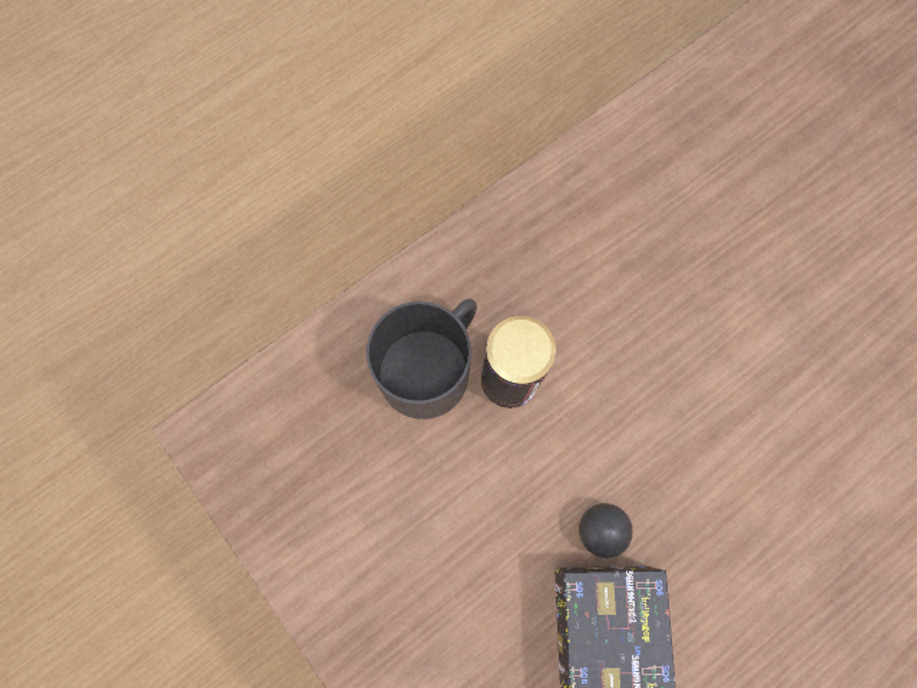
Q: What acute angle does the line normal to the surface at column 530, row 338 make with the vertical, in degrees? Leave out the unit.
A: 0
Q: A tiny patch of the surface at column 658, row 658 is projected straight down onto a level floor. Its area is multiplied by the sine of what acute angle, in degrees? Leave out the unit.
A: 90
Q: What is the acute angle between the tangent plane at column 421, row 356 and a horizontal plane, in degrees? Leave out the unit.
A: 0
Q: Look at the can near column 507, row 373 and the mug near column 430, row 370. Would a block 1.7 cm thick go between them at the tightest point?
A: no
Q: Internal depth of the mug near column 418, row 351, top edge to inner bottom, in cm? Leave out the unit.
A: 8.9
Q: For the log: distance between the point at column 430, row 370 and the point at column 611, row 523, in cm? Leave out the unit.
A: 21.0
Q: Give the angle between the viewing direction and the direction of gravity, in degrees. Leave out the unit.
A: 14
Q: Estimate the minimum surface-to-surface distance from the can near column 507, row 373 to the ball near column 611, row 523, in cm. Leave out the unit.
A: 10.7
